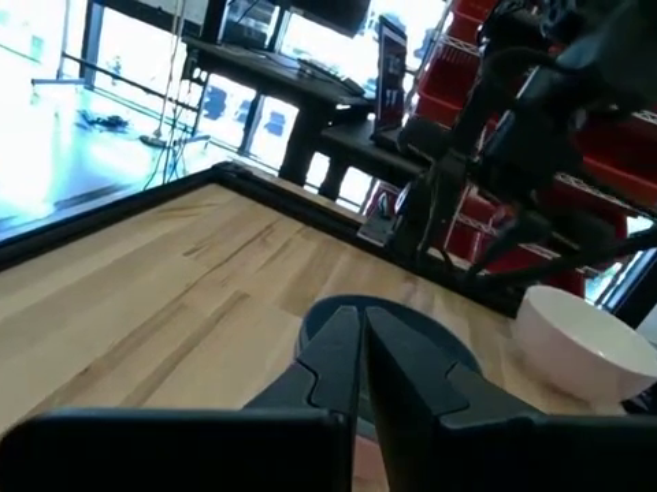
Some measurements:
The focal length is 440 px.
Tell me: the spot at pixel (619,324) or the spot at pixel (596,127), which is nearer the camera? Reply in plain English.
Of the spot at pixel (596,127) and the spot at pixel (619,324), the one nearer the lens is the spot at pixel (619,324).
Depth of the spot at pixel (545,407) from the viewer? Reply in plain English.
The spot at pixel (545,407) has a depth from the camera of 55.9 cm.
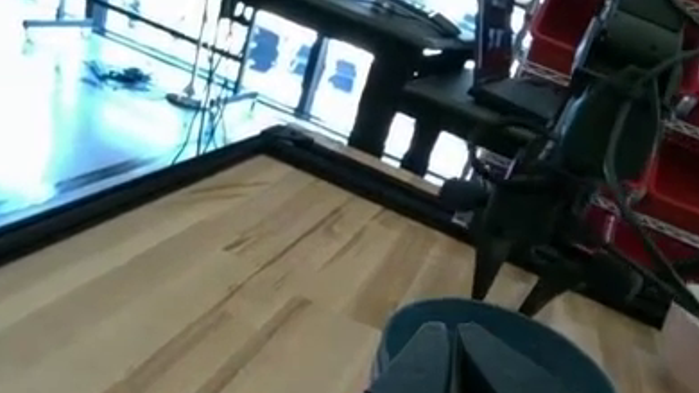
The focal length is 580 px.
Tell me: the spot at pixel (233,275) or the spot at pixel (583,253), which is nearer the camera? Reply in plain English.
Of the spot at pixel (583,253) and the spot at pixel (233,275), the one nearer the lens is the spot at pixel (583,253).
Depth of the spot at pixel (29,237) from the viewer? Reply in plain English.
The spot at pixel (29,237) has a depth from the camera of 47.1 cm.
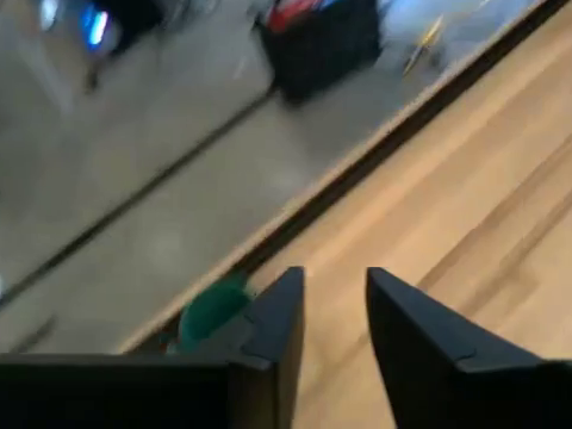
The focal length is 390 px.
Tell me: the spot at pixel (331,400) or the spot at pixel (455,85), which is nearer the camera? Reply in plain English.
Of the spot at pixel (455,85) and the spot at pixel (331,400), the one nearer the lens is the spot at pixel (331,400).
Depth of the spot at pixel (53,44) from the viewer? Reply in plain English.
The spot at pixel (53,44) has a depth from the camera of 219.3 cm.
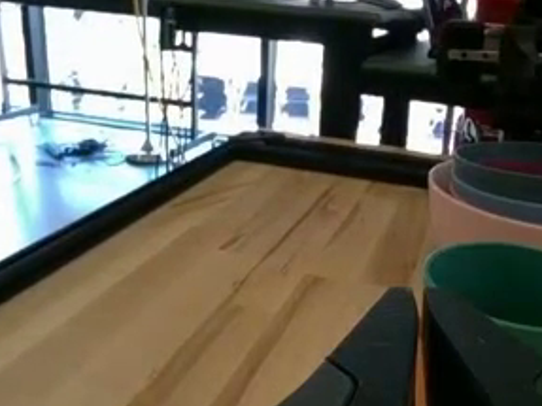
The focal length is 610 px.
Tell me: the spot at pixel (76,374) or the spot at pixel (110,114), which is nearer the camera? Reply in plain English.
Of the spot at pixel (110,114) and the spot at pixel (76,374), the one nearer the lens is the spot at pixel (76,374).
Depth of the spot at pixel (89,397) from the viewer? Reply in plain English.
The spot at pixel (89,397) has a depth from the camera of 36.2 cm.
